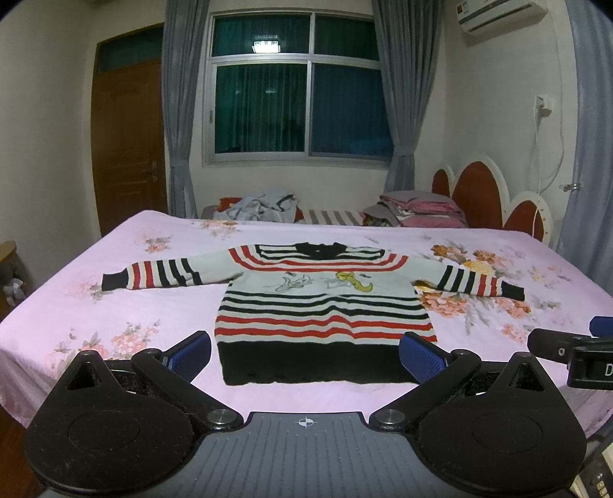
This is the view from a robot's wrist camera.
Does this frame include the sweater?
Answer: yes
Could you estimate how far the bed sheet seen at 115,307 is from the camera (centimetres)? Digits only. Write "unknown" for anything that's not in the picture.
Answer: 53
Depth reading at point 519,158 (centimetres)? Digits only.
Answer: 131
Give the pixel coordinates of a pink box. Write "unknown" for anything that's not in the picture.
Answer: unknown
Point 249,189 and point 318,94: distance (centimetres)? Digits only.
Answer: 102
